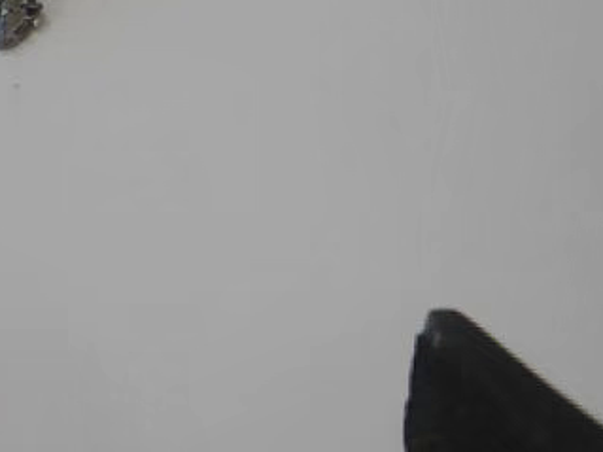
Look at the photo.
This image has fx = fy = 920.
### what is distance of the point at (586, 135) to the camera
(in millimeters) Just the number.
442

### delta depth the point at (352, 10) vs the point at (242, 354), in millimeters? Just the number.
109

### Estimate depth: the point at (479, 290). (in millimeters) Just the number.
391

### The point at (335, 297) vs the point at (492, 91): is the first one farther from the camera? Reply YES or NO.
NO

